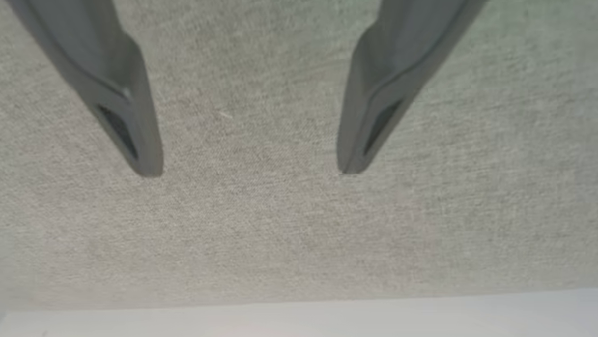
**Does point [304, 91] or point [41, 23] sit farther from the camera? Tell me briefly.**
Point [304, 91], by depth.

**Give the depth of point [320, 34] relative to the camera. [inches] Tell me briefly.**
I'd say 5.4 in.

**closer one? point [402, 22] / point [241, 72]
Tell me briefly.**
Point [402, 22] is in front.

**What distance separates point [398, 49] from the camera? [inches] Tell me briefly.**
Roughly 3.1 in.

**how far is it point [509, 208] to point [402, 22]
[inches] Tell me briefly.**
Roughly 5.6 in in a straight line.

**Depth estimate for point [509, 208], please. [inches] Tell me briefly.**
Point [509, 208] sits about 7.6 in away.

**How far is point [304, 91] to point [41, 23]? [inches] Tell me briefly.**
roughly 3.7 in

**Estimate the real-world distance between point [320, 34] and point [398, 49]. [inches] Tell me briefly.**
My estimate is 2.4 in.

